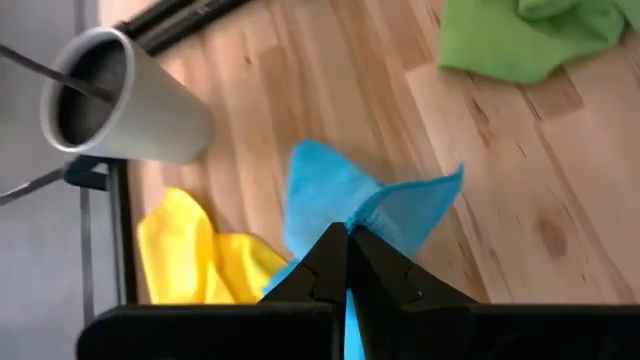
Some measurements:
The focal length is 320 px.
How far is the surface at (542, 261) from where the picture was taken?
~27.3 centimetres
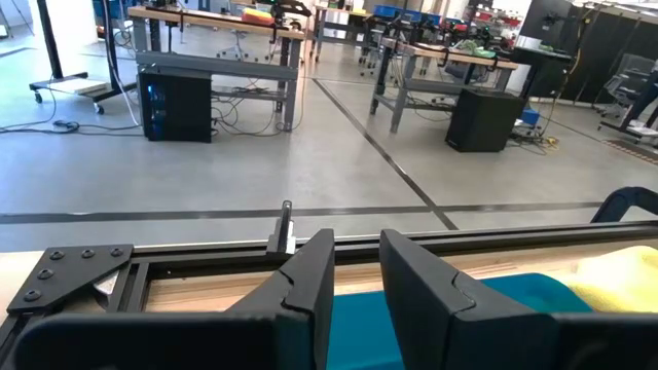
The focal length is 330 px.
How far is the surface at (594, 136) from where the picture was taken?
~451.1 centimetres
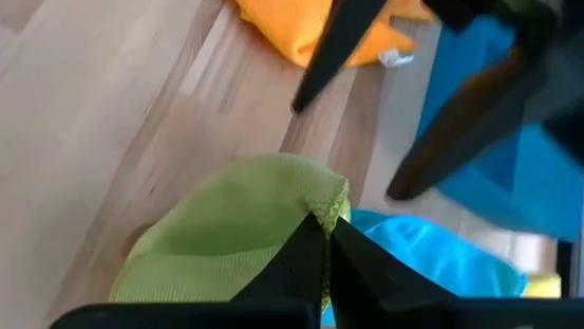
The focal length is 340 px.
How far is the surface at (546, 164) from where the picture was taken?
~39.3 centimetres
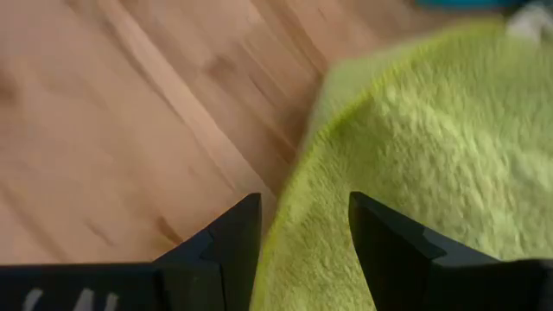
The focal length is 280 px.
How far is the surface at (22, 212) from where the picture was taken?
~12.1 centimetres
